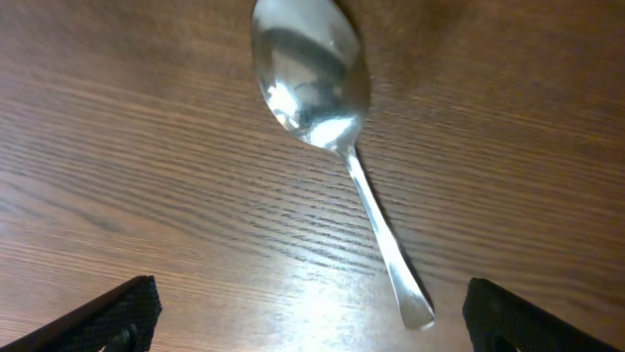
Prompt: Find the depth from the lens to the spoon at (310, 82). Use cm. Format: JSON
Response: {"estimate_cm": 12.6}

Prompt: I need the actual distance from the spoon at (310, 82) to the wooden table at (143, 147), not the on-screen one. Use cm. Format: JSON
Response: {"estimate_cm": 8.1}

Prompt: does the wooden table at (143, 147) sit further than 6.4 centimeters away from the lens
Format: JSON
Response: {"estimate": true}

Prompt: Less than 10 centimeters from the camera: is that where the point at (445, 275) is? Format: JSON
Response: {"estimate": false}

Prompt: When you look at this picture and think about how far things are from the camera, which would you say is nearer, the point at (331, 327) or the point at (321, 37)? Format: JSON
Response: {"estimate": "point at (321, 37)"}

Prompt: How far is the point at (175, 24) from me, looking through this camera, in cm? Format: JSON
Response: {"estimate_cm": 12.4}

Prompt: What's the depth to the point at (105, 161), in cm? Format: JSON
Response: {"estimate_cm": 14.5}

